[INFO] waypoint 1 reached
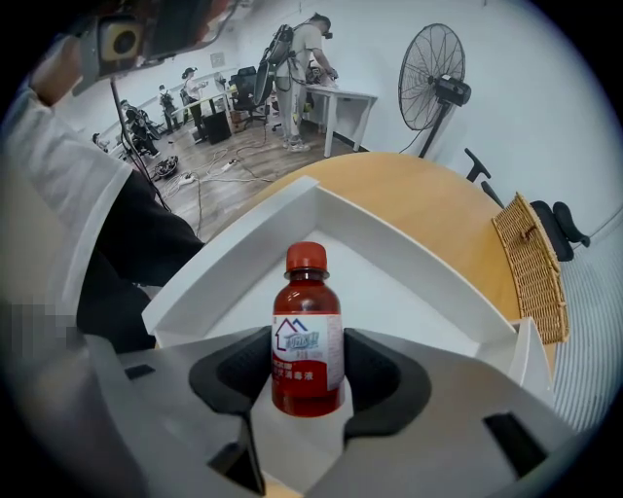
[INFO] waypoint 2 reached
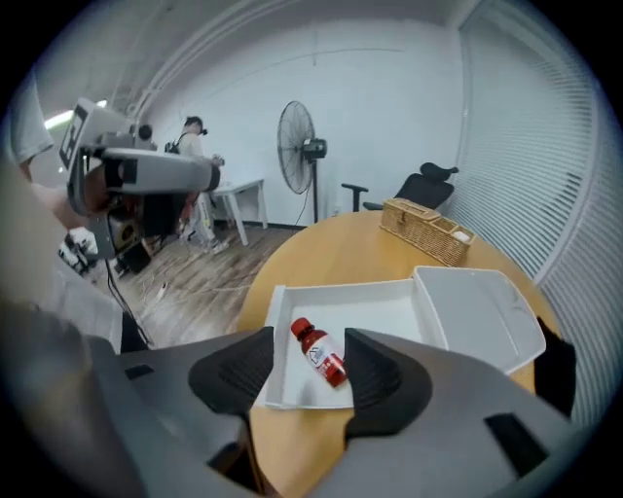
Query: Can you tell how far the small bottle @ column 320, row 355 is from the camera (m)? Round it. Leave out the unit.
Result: 0.16
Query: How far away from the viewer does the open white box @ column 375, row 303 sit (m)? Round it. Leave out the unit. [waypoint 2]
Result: 0.25
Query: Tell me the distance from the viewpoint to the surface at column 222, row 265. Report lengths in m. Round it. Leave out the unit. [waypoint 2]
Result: 1.41
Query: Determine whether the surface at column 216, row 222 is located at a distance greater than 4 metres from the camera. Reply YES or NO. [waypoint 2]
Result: NO
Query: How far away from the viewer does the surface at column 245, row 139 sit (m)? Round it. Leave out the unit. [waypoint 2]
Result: 1.43
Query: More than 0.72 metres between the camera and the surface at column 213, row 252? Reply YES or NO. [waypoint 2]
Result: YES
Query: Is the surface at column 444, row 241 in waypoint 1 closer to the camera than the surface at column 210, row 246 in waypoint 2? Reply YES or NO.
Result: YES
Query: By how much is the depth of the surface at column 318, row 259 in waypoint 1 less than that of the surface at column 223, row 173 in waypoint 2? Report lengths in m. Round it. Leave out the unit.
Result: 1.63
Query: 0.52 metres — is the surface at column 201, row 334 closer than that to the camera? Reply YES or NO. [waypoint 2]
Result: NO
